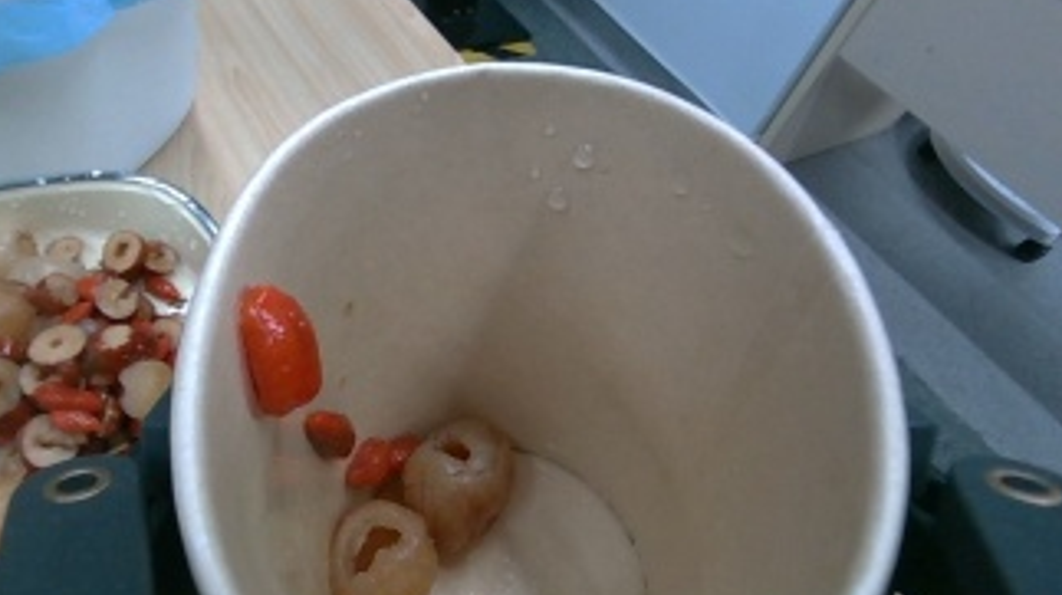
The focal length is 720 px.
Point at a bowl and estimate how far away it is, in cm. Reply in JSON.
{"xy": [567, 274], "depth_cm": 13.6}
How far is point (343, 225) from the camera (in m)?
0.10
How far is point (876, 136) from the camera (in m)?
1.80
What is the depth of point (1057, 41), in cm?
109.2
